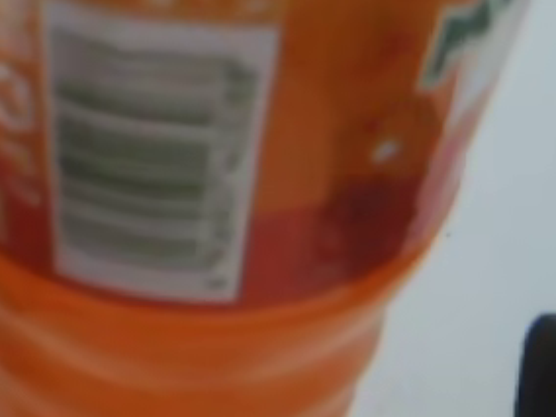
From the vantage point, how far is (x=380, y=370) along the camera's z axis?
0.197 m

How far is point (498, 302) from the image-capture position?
8.41 inches

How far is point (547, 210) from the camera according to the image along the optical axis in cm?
23.1

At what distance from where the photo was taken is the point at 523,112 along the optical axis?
24.9cm

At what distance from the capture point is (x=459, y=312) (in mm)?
210

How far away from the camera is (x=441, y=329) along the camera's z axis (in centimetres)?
20.6

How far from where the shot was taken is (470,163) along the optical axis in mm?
236

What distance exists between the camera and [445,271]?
8.53 inches

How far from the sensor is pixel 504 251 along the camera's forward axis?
0.222 metres
